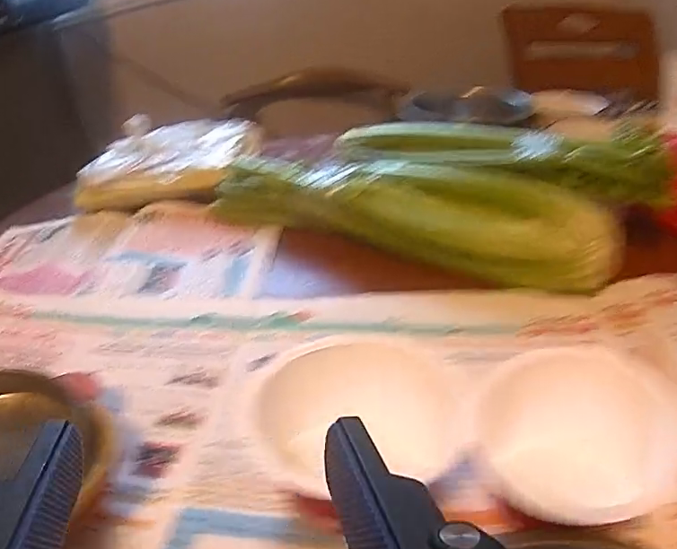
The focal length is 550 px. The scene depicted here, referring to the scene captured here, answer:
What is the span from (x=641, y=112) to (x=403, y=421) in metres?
0.584

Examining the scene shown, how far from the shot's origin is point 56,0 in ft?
3.312

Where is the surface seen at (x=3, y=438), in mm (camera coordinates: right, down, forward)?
(-195, 100, 273)

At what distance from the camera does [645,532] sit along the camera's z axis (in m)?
0.221

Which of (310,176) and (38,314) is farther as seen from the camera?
(310,176)

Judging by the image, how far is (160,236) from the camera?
0.542 metres

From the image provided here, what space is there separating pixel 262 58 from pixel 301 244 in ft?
3.384

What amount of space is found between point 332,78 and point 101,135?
26.62 inches

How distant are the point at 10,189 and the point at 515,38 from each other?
118.8cm

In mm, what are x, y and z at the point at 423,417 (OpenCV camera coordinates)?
(45, 71, 273)

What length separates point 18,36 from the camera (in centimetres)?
106.9

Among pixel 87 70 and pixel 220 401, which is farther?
pixel 87 70

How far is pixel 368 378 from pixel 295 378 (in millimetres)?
39

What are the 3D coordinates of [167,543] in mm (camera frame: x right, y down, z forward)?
(-79, 135, 241)

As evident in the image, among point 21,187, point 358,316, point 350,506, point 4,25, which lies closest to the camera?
point 350,506

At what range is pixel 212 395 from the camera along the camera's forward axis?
1.106 feet

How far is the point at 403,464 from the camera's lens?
0.276m

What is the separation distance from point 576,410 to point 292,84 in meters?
1.239

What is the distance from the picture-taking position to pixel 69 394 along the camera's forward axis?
283mm

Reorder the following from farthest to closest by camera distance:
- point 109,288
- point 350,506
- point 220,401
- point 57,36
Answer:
point 57,36 → point 109,288 → point 220,401 → point 350,506

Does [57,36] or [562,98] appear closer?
[562,98]

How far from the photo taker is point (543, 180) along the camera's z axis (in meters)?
0.465

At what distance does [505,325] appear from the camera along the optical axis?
1.239ft
